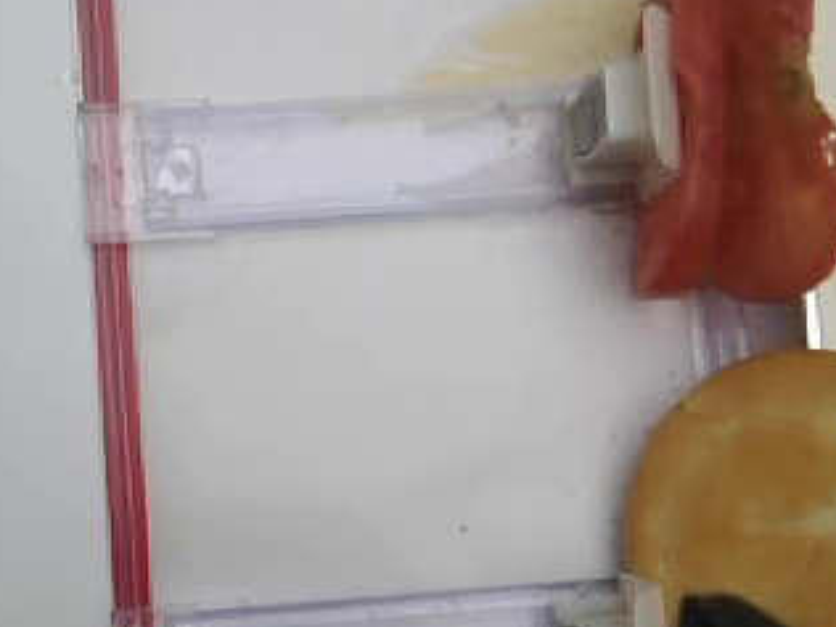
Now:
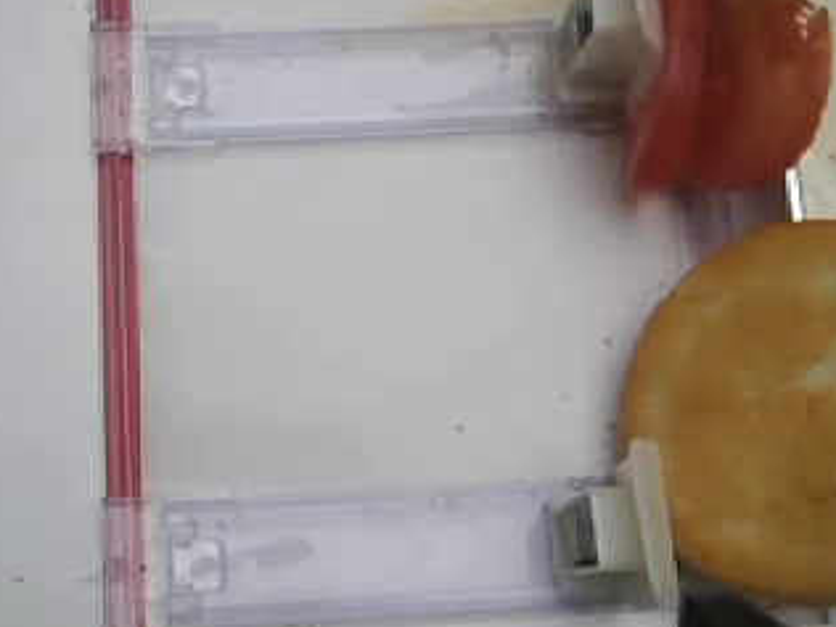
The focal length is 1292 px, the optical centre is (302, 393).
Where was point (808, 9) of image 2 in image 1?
[834, 133]
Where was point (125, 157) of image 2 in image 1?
[120, 248]
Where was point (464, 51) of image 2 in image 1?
[470, 124]
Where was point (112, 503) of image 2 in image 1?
[120, 615]
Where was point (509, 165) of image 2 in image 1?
[516, 248]
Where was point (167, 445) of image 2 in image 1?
[173, 551]
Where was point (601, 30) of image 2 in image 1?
[615, 139]
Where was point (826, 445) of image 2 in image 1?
[833, 593]
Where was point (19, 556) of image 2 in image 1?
out of view
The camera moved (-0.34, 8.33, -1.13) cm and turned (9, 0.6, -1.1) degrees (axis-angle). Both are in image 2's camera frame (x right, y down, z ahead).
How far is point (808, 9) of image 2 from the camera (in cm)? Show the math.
In image 1: (834, 133)
Lens distortion: small
With the camera's turn undone = (834, 133) rotated by (-9, -0.6, 1.1) degrees = (812, 350)
Parallax in y = 350 - 9 = 341 px
Pixels from centre = 350 - 393 = -43 px
Depth = (focal length · move down - pixels from centre · move ahead) / parallax = (1292 · 8.33 - (-43) · (-1.13)) / 341 = (10762.36 - 48.59) / 341 = 10713.77 / 341 = 31.4 cm
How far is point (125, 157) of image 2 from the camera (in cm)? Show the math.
In image 1: (120, 248)
Lens distortion: small
With the camera's turn undone = (120, 248) rotated by (-9, -0.6, 1.1) degrees = (108, 448)
Parallax in y = 448 - 157 = 291 px
Pixels from centre = 448 - 393 = 55 px
Depth = (focal length · move down - pixels from centre · move ahead) / parallax = (1292 · 8.33 - 55 · (-1.13)) / 291 = (10762.36 - (-62.15)) / 291 = 10824.51 / 291 = 37.2 cm
